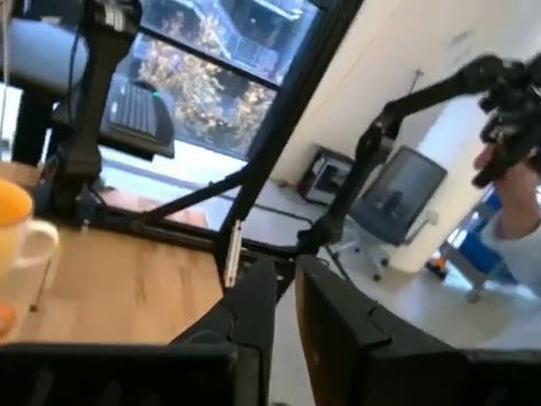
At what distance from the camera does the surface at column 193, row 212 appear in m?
1.0
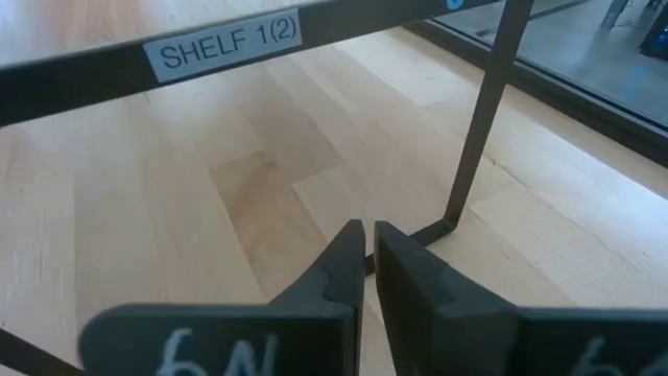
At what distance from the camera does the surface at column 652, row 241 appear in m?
0.2
